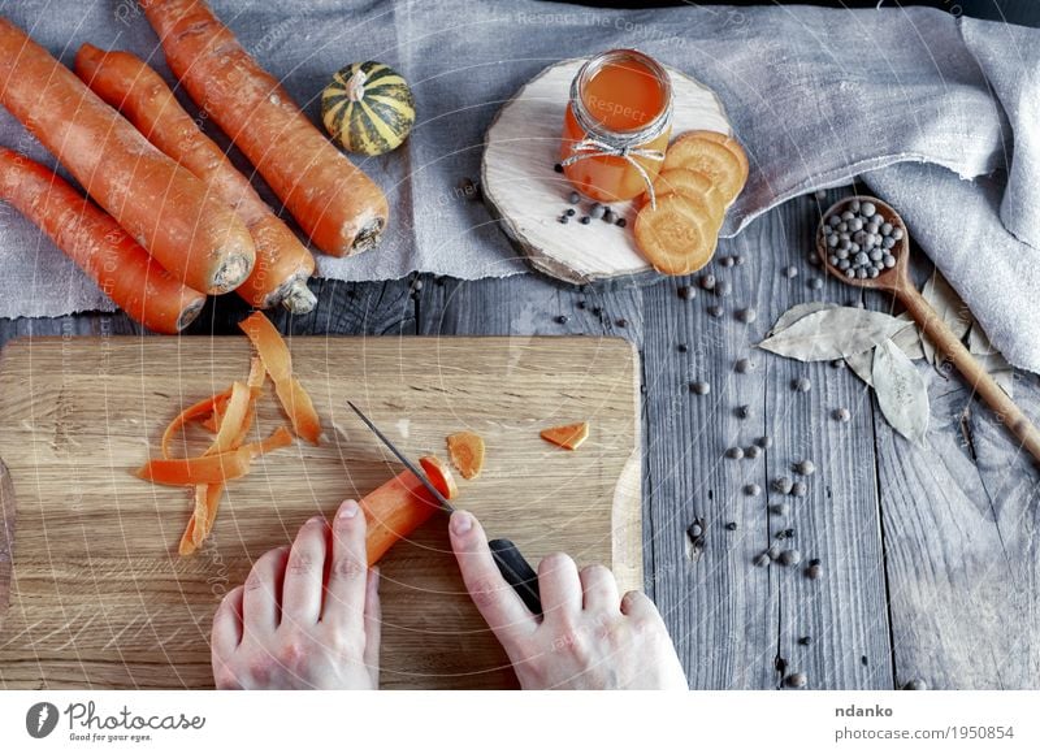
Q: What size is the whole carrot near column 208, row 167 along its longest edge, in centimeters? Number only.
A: 20.1
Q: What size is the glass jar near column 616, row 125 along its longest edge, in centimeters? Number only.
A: 8.7
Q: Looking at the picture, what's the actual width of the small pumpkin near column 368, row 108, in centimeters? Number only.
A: 5.4
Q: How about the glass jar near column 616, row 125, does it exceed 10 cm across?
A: no
